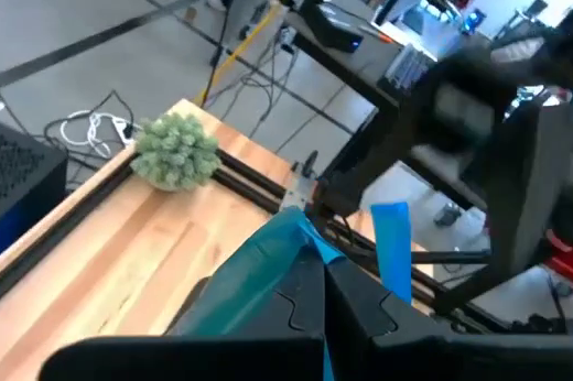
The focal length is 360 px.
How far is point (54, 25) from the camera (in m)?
1.978
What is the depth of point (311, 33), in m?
0.919
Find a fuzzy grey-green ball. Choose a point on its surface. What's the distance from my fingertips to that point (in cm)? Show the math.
Where the fingertips would meet: at (323, 264), depth: about 11.0 cm
Fuzzy grey-green ball: at (172, 149), depth: about 59.2 cm
Forward = object depth - fingertip depth = 59.2 - 11.0 = 48.2 cm
Right of the fingertips: about -20.6 cm
Down from the fingertips: about -10.6 cm
Total distance = sqrt(forward^2 + right^2 + down^2) = sqrt(48.2^2 + (-20.6)^2 + (-10.6)^2) = 53.5 cm
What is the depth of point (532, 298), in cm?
248.4
